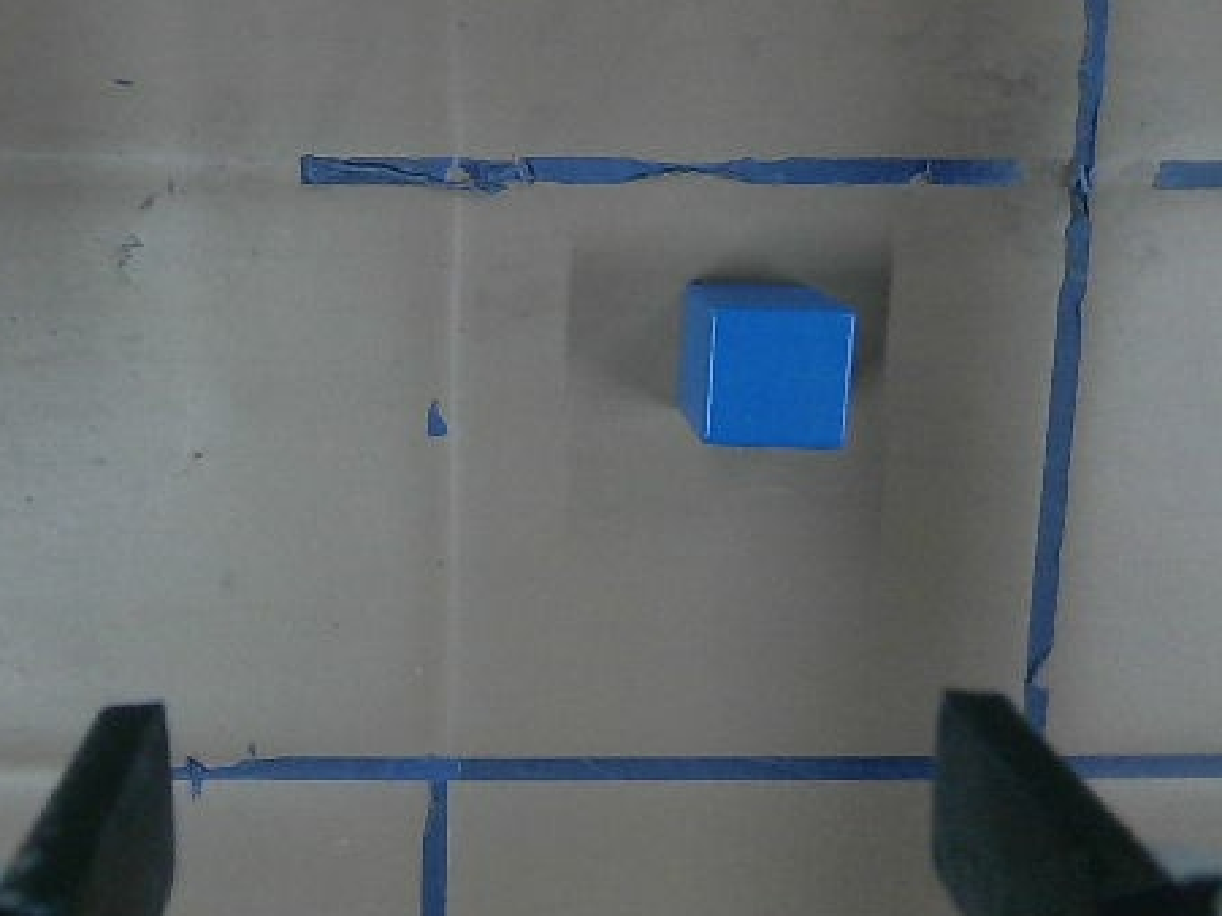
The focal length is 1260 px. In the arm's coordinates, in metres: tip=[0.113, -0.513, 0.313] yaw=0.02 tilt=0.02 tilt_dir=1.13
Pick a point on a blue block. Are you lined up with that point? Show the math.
Blue block: at (768, 348)
Spot straight below the gripper: (479, 350)
Gap right in the image ≈ 0.095 m
Gap up in the image ≈ 0.006 m
Image right, in the arm's axes = (cos(yaw), sin(yaw)) = (cos(0.02), sin(0.02)) = (1.000, 0.020)
Image up, in the arm's axes = (-sin(yaw), cos(yaw)) = (-0.020, 1.000)
Move = gap right * image right + gap up * image up = 0.095 * (1.000, 0.020) + 0.006 * (-0.020, 1.000) = (0.095, 0.008) m
Target = tip + move = (0.113, -0.513) + (0.095, 0.008) = (0.208, -0.505) m
Length of the move = sqrt(0.095^2 + 0.008^2) = 0.095 m
Lined up (within 0.02 m)? 0.095 >= 0.02, so no
